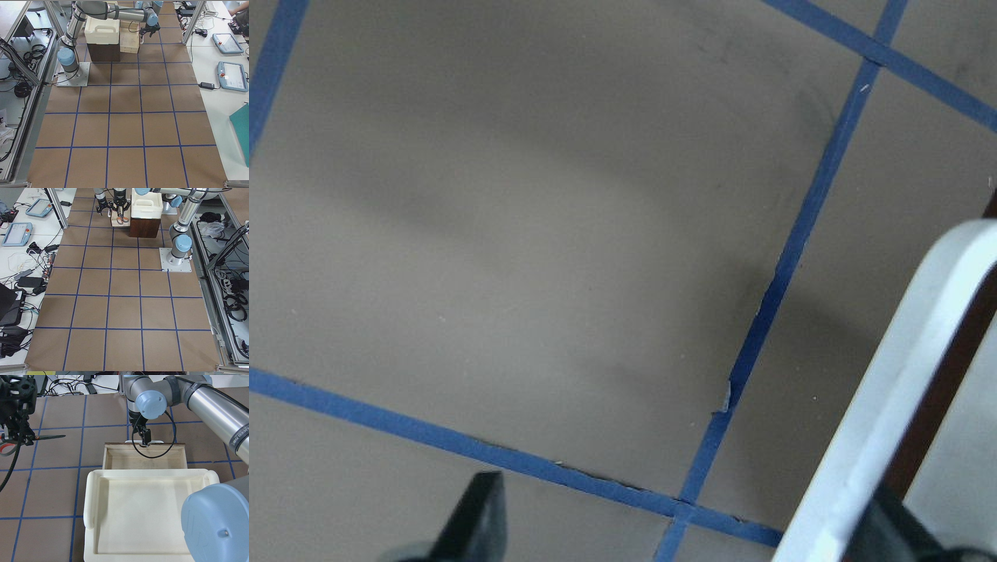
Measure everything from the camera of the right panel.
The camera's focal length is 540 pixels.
Operator: the depth at the white handle @ column 903, row 386?
[A] 0.135 meters [B] 0.242 meters
Robot: [A] 0.135 meters
Operator: For this image, determine the depth of point column 971, row 288.
[A] 0.062 meters [B] 0.294 meters [C] 0.135 meters [D] 0.637 meters
Robot: [C] 0.135 meters
Operator: Compare the depth of point column 692, row 450 and point column 396, row 129. Which is farther?
[A] point column 396, row 129 [B] point column 692, row 450
Robot: [B] point column 692, row 450
Operator: Checking: how far is point column 909, row 83 from my camera right now?
[A] 0.130 meters [B] 0.185 meters [C] 0.264 meters [D] 0.091 meters
Robot: [C] 0.264 meters
Operator: Estimate the true distance between point column 508, row 384 and the white handle @ column 903, row 386.
[A] 0.059 meters [B] 0.099 meters [C] 0.035 meters [D] 0.169 meters
Robot: [D] 0.169 meters
Operator: depth of point column 854, row 111
[A] 0.261 meters [B] 0.528 meters [C] 0.371 meters
Robot: [A] 0.261 meters
Operator: distance camera point column 508, row 384
[A] 0.359 meters [B] 0.248 meters [C] 0.521 meters [D] 0.171 meters
Robot: [B] 0.248 meters
Operator: How far is it from point column 897, row 180 over to point column 854, row 111?
[A] 0.041 meters [B] 0.061 meters [C] 0.133 meters [D] 0.090 meters
Robot: [A] 0.041 meters
